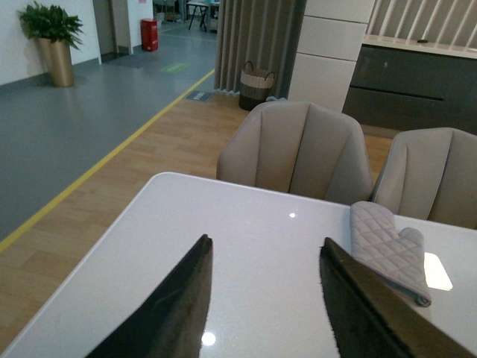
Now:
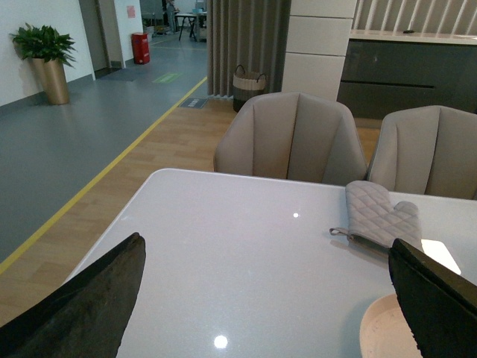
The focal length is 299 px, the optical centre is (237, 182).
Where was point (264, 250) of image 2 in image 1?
[263, 271]
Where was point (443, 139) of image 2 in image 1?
[453, 162]
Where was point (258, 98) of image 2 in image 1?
[267, 105]
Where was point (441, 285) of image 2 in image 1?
on the gripper
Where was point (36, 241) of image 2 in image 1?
[30, 228]
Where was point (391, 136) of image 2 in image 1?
[400, 156]
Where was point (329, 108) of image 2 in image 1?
[338, 122]
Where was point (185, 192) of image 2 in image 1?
[186, 200]
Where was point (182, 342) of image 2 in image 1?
out of view
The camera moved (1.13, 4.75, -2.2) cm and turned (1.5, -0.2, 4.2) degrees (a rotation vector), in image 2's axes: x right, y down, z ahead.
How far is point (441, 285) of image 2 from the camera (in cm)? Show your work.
Match in image 1: it moves with the camera, so can't triangulate
Depth by eye ≈ 7.7 cm
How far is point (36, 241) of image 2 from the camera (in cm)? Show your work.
Match in image 1: (30, 228)
Lens distortion: small
With the camera's turn undone = (30, 228) rotated by (-1.5, 0.2, -4.2) degrees = (35, 251)
Shift in y = 251 - 241 = 10 px
Pixels from centre = 251 - 182 = 69 px
Depth = (focal length · move down - pixels from centre · move ahead) / shift = (299 · 4.75 - 69 · (-2.2)) / 10 = (1420.25 - (-151.8)) / 10 = 1572.05 / 10 = 157.2 cm
